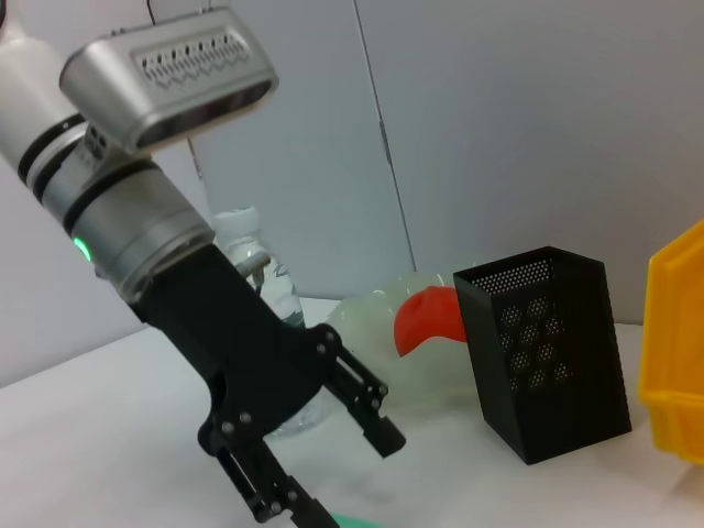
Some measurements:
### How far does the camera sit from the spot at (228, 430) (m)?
Approximately 0.308 m

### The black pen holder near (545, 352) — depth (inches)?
Approximately 15.5 in

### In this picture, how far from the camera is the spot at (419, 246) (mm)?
Approximately 735 mm

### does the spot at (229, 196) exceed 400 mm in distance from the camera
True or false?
True

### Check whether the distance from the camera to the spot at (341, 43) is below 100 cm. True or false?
True

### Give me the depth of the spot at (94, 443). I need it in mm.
Approximately 596 mm

